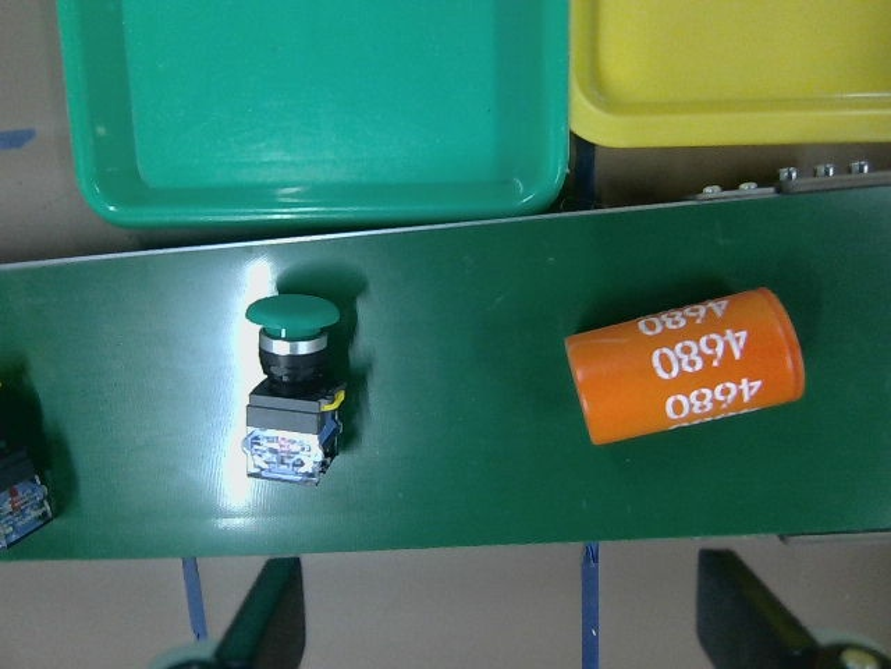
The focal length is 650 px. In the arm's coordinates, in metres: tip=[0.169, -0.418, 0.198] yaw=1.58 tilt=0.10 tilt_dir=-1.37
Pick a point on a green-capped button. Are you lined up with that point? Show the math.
Green-capped button: pixel (286, 317)
Going straight down, the gripper lands at: (504, 424)
Offset right in the image ≈ -0.087 m
Offset up in the image ≈ 0.053 m
Image right, in the arm's axes = (cos(yaw), sin(yaw)) = (cos(1.58), sin(1.58)) = (-0.009, 1.000)
Image up, in the arm's axes = (-sin(yaw), cos(yaw)) = (-1.000, -0.009)
Move = offset right * image right + offset up * image up = -0.087 * (-0.009, 1.000) + 0.053 * (-1.000, -0.009) = (-0.052, -0.087) m
Target = tip + move = (0.169, -0.418) + (-0.052, -0.087) = (0.117, -0.505) m
Distance to move = sqrt((-0.052)^2 + (-0.087)^2) = 0.101 m
Lined up (within 0.02 m)? 0.101 >= 0.02, so no
